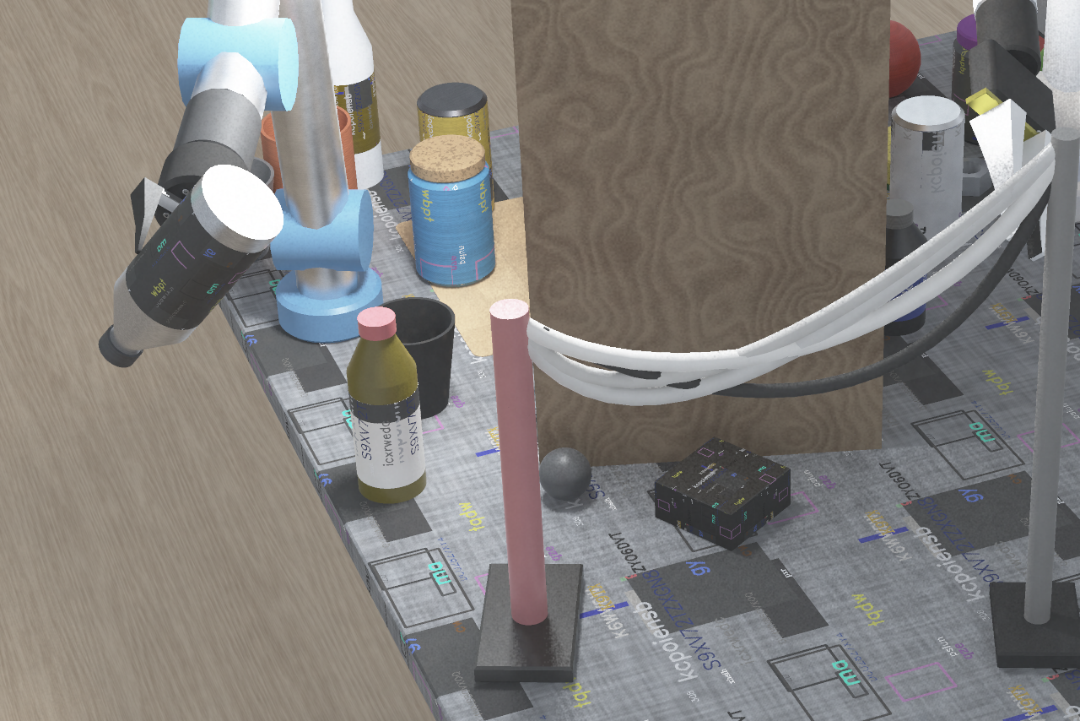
I'd like the distance from the camera to the bottle at (191, 262). Say it as you would aloud. One hundred eighty-seven centimetres
Give me the range from the camera to the ball at (564, 474). Say it as you would aloud. Two hundred seventeen centimetres
What depth would a depth sensor at the camera report for the point at (1069, 89)? Say it as you would aloud. Two hundred forty-seven centimetres
Quick one: depth of the jar at (451, 210)? Say it as you would aloud. Two hundred forty-four centimetres
What distance separates the point at (56, 97) from the camera? Say it as you would aloud. Four hundred twenty-six centimetres
Give the depth of the point at (893, 133) relative to the camera. Say it as you would aloud. Two hundred forty-seven centimetres
